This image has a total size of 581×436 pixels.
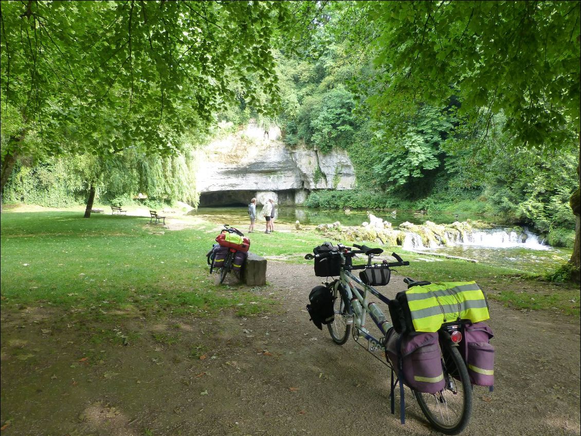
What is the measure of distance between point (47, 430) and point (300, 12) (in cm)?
557

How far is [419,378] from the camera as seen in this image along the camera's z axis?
208 centimetres

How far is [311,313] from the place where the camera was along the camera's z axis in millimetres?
3586

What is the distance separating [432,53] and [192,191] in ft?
50.3

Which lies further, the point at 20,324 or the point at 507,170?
the point at 507,170

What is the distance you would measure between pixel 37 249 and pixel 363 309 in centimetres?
936

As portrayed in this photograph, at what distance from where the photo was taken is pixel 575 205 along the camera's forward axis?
512 centimetres

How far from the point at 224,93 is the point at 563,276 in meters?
7.28

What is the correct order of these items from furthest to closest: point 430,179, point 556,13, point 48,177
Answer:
point 430,179 > point 48,177 > point 556,13

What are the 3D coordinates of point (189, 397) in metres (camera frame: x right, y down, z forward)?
(-0.82, 1.46, 2.71)

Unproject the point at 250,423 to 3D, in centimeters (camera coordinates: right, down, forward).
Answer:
(-29, 150, 243)

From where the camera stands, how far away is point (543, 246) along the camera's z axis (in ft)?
45.5

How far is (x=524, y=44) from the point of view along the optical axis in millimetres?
3002

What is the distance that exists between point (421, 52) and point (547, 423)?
3883 mm

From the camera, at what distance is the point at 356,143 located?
34.9m

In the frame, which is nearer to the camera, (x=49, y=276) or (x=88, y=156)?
(x=49, y=276)

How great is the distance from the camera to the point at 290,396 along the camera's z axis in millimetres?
2771

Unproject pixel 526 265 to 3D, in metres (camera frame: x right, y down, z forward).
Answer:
(7.93, 1.59, 11.17)

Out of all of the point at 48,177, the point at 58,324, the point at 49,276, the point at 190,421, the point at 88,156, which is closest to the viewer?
the point at 190,421

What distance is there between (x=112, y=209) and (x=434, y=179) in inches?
998

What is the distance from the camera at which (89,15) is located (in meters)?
4.77

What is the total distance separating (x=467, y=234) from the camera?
1702 centimetres

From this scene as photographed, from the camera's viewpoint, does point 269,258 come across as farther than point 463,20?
Yes
